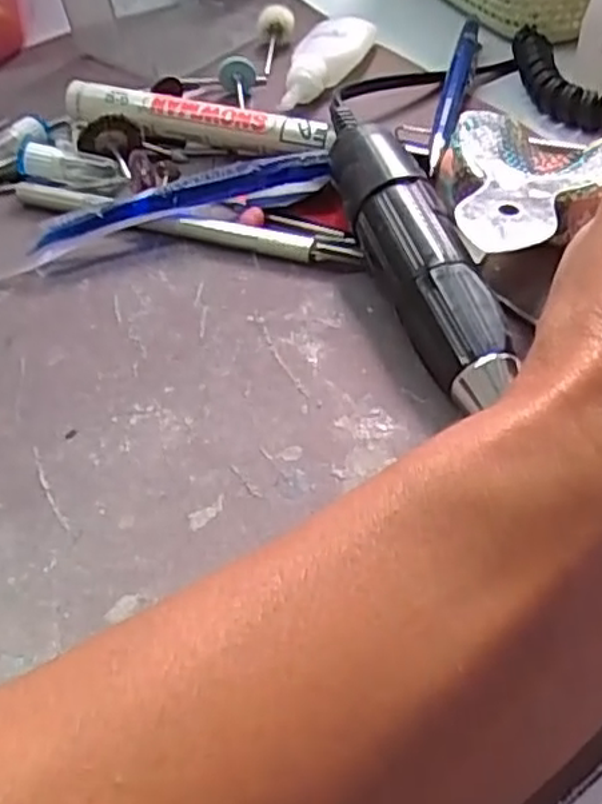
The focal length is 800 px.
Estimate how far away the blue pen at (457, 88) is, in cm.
31.7
